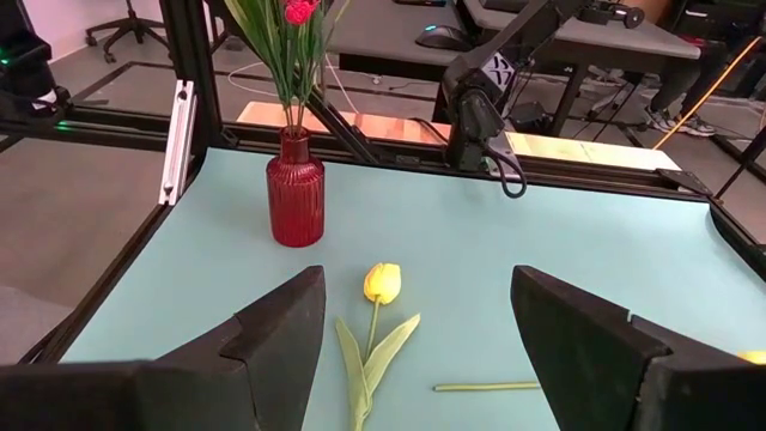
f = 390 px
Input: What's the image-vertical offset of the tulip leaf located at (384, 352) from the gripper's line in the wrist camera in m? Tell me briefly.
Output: Should be 0.166 meters down.
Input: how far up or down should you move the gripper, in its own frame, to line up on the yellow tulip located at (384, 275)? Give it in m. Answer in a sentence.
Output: The up/down move of the end effector in its own frame that lines it up with the yellow tulip located at (384, 275) is 0.129 meters down.
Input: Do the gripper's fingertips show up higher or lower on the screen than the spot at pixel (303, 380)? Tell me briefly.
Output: The gripper's fingertips are higher in the image.
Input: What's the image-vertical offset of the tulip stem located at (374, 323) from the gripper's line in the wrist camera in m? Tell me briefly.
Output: Should be 0.165 meters down.
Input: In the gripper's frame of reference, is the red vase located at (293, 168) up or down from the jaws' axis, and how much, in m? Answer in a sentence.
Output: The TCP, moving up or down in gripper coordinates to center on the red vase located at (293, 168), needs to go 0.034 meters down.
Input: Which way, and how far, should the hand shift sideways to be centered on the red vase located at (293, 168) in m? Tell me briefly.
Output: Roughly 0.104 meters to the left.
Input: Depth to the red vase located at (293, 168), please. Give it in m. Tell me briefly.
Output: Estimated at 0.376 meters.
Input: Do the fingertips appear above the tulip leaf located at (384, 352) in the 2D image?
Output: Yes.
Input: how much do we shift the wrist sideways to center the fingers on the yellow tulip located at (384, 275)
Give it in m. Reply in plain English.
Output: For the yellow tulip located at (384, 275): 0.016 meters to the left.
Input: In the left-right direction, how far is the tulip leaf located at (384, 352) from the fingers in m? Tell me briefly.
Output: Approximately 0.015 meters to the left.
